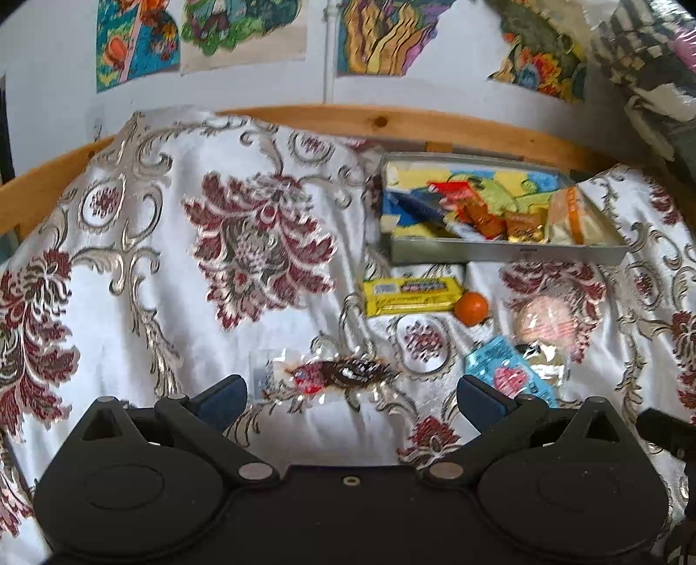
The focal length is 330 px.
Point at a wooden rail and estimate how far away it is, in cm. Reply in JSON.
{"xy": [392, 124], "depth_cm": 49.2}
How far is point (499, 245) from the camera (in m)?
0.346
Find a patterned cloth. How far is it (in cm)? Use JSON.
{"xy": [174, 270], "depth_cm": 26.1}
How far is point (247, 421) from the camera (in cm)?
22.8
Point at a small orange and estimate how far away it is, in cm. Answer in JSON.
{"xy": [471, 307], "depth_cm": 29.9}
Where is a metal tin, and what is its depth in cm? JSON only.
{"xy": [505, 254], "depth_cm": 35.6}
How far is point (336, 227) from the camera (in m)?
0.349
